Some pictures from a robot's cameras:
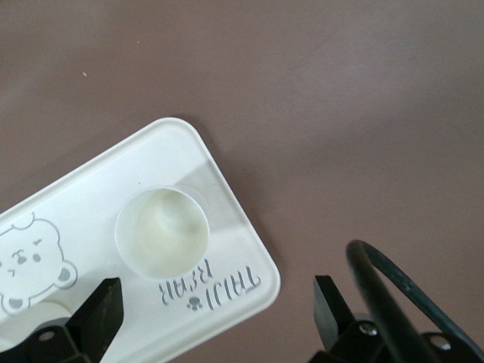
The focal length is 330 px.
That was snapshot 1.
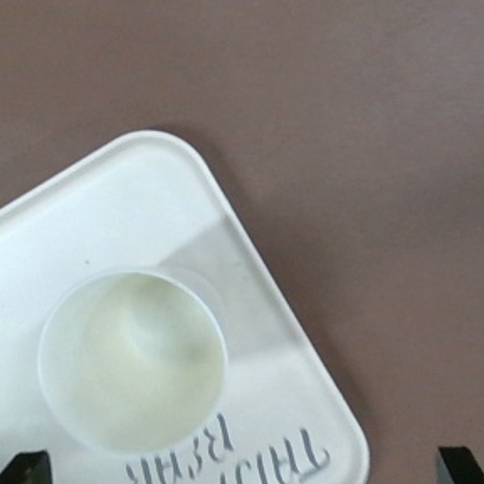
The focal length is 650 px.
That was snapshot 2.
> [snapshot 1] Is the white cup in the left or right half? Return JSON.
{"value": "left"}
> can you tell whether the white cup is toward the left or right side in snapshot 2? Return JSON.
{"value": "left"}
